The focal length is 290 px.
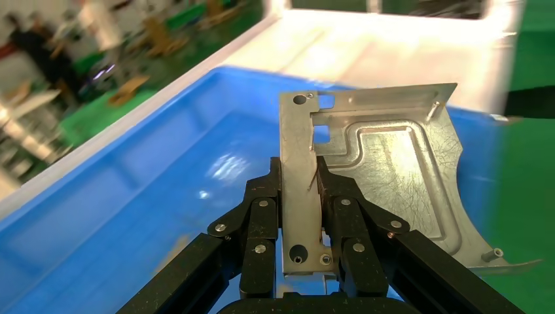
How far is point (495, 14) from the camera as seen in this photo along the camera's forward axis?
1.512 feet

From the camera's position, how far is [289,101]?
0.597 ft

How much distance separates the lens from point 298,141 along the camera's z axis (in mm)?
169

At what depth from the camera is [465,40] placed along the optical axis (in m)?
0.479
